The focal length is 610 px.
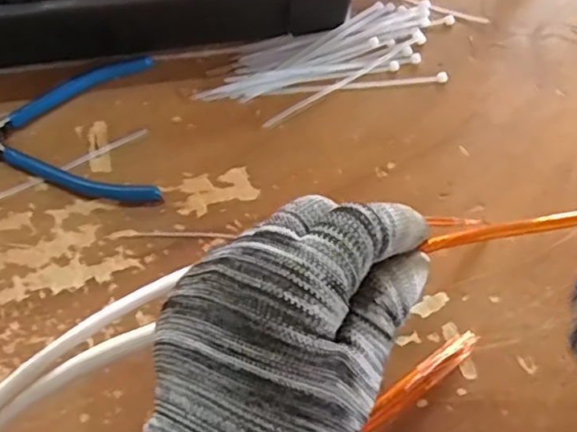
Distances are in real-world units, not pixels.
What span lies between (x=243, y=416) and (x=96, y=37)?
330 mm

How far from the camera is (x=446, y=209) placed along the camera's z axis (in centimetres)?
40.9

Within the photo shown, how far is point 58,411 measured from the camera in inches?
13.14

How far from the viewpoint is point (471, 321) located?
372mm

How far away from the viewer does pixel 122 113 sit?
0.424m

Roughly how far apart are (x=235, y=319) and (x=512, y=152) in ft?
0.989

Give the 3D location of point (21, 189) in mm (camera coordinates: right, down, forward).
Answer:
(-174, -17, 393)

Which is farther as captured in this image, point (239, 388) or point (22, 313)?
point (22, 313)

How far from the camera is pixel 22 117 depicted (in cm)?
41.3

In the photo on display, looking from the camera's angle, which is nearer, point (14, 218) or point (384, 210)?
point (384, 210)

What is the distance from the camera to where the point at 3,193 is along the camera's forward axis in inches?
15.39

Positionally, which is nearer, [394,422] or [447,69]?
[394,422]

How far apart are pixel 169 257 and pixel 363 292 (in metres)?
0.182

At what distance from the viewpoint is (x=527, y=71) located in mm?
465

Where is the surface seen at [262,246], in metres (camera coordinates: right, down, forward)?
(-0.009, 0.010, 0.206)

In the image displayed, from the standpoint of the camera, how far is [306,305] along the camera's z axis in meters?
0.190

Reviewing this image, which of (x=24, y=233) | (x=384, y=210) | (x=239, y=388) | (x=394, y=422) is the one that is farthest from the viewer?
(x=24, y=233)

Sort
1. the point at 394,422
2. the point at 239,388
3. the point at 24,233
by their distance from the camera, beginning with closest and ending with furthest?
the point at 239,388
the point at 394,422
the point at 24,233

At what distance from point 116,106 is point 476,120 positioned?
0.257 meters

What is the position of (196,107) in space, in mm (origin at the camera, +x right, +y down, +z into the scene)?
(-66, -78, 430)

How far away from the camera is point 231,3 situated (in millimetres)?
422

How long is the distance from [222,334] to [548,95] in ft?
1.181

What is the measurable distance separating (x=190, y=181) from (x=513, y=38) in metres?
0.283
